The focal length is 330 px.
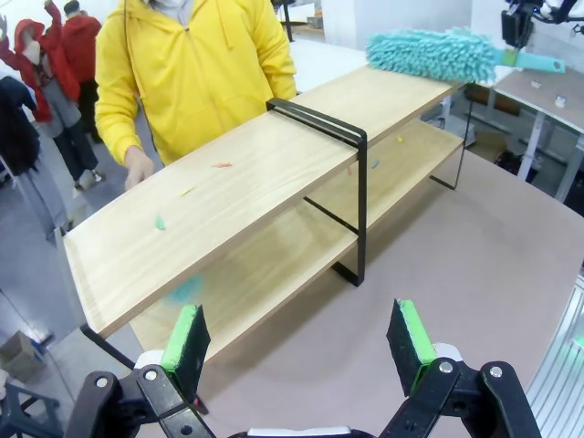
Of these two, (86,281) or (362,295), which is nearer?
(86,281)

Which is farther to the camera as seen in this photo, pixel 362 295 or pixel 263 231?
pixel 362 295

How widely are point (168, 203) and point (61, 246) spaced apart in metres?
0.182

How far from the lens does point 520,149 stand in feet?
6.244

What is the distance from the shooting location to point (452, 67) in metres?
0.520

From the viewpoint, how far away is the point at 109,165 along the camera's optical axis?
2554 mm

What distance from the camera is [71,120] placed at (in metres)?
1.993

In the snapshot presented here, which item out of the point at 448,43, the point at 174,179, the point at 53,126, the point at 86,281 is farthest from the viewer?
the point at 53,126

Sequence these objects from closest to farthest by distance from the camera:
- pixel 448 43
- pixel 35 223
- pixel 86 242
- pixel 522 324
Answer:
pixel 86 242 < pixel 448 43 < pixel 522 324 < pixel 35 223

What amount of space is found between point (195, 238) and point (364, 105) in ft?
1.166

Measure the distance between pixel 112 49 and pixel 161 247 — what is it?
498 mm

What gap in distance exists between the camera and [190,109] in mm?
669

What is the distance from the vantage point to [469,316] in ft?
1.934

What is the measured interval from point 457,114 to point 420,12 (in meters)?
0.808

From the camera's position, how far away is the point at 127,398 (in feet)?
0.278

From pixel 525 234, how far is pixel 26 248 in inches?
122.59

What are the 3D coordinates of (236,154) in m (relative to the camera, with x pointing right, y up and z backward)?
(-0.081, 0.101, -0.474)

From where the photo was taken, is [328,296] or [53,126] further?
[53,126]

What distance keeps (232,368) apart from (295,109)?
1.596 feet

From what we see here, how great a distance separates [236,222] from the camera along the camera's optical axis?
0.381 m

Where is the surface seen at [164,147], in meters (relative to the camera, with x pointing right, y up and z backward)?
(-0.300, 0.180, -0.728)

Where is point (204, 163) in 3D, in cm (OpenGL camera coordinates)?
(-12.8, 8.8, -47.1)

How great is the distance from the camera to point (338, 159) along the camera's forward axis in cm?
43.2
